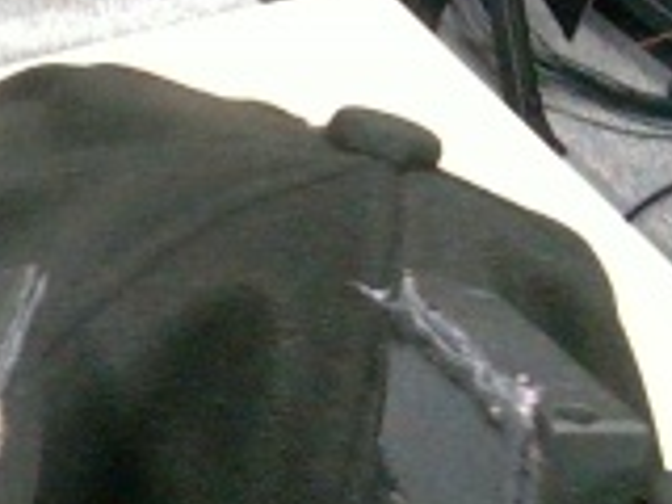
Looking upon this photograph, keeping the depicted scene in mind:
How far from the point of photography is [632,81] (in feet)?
5.852

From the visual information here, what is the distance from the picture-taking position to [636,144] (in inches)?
65.89

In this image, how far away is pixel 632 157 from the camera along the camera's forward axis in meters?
1.648

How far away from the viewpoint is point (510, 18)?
5.232 feet

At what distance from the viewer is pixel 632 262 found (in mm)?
547

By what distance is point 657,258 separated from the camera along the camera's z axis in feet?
1.820
